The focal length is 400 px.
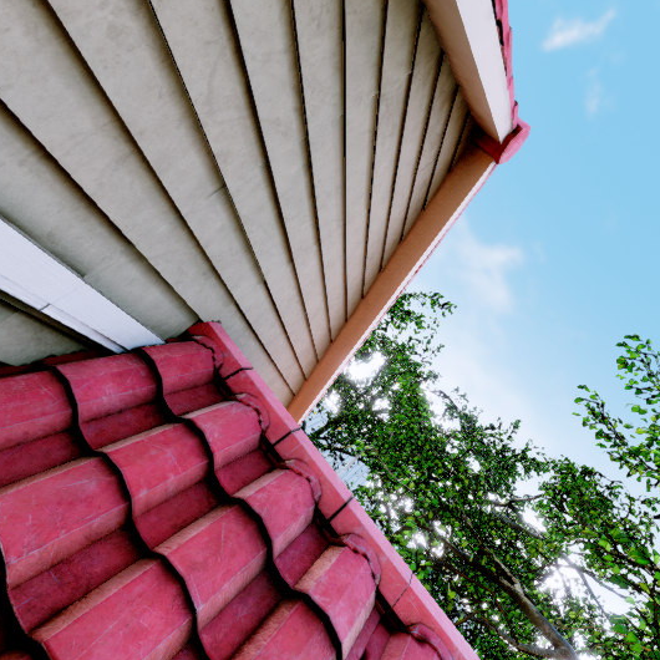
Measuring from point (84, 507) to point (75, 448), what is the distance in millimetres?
321

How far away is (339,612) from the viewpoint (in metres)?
1.88

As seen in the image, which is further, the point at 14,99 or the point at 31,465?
the point at 31,465

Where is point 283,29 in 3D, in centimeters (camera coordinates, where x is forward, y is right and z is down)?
(148, -18, -116)

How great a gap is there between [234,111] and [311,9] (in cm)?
49

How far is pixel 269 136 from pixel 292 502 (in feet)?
6.02

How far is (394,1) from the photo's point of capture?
169 centimetres

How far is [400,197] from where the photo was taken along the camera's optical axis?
3264mm

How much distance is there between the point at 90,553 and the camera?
5.31 ft

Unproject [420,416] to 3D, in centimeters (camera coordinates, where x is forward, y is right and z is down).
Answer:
(817, 186, 174)

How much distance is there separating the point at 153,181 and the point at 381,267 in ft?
9.58

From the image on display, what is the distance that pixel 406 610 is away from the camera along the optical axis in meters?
2.11

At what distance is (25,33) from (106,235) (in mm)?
776

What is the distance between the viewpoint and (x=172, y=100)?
4.69 ft

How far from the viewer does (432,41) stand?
2.06 metres

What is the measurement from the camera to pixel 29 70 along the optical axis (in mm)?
1109

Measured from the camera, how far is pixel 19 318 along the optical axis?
1764mm

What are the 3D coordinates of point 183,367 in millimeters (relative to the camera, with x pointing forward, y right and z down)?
(2381, -843, 212)

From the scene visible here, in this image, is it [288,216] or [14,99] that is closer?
[14,99]

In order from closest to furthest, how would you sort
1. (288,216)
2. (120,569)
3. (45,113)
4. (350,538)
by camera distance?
1. (45,113)
2. (120,569)
3. (350,538)
4. (288,216)

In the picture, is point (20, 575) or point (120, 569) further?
point (120, 569)

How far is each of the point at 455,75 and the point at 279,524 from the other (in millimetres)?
2825

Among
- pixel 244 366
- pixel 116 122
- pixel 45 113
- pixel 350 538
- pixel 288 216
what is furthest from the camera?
pixel 244 366
